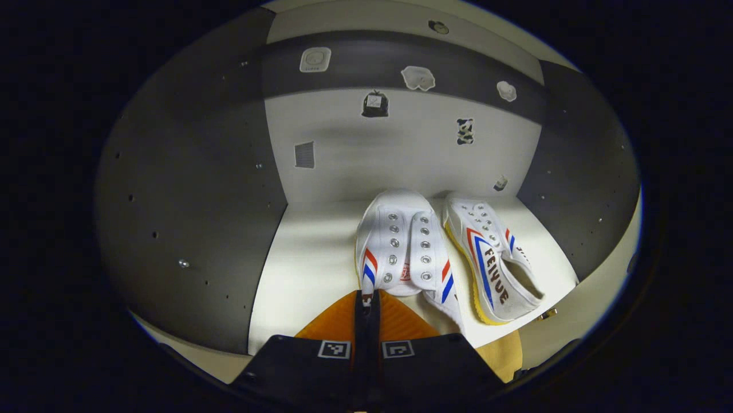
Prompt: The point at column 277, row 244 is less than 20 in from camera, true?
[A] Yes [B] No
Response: [A]

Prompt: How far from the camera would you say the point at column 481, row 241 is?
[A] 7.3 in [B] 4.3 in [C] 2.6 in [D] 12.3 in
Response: [A]

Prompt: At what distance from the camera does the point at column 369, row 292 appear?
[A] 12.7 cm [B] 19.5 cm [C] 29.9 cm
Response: [A]

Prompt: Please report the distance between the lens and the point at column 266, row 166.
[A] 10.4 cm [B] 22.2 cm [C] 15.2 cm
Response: [B]

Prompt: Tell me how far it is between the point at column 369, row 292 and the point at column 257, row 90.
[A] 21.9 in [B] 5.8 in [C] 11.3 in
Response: [C]

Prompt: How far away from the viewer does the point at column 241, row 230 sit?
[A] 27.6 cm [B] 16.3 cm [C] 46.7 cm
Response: [B]

